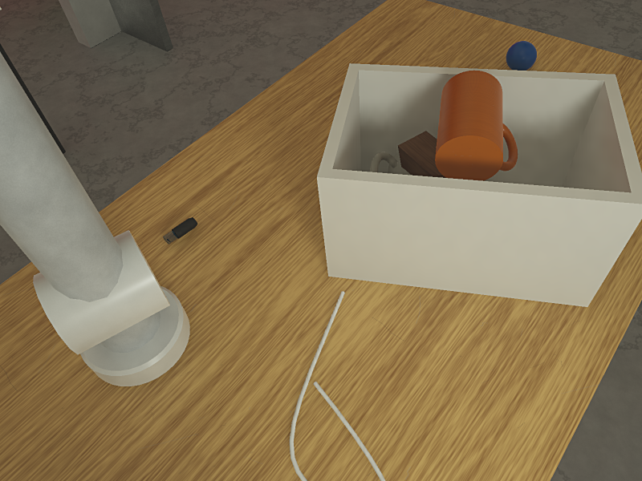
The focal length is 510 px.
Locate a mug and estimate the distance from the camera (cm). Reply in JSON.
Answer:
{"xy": [473, 128], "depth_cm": 50.8}

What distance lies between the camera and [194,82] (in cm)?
210.4

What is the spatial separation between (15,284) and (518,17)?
2255mm

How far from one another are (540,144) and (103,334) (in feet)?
1.813

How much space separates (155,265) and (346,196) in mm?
295

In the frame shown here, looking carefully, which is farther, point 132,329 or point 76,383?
point 76,383

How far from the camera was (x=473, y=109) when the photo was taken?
0.525m

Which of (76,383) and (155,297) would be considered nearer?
(155,297)

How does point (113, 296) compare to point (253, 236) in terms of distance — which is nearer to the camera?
point (113, 296)

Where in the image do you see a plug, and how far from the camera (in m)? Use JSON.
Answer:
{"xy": [180, 230], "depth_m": 0.688}

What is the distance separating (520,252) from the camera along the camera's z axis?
0.532 m

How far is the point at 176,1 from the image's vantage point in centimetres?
258.0

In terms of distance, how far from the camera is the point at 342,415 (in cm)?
52.1

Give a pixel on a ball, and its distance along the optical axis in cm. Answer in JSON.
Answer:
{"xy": [521, 56], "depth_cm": 83.8}

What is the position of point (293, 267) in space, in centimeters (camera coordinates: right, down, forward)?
(-3.5, 3.4, 64.9)

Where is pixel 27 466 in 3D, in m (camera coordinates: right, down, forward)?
(-0.296, 0.229, 0.517)

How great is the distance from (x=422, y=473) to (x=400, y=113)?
0.418 metres

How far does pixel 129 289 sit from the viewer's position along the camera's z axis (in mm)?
486

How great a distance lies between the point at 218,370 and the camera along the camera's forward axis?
22.33 inches

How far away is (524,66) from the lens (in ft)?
2.782
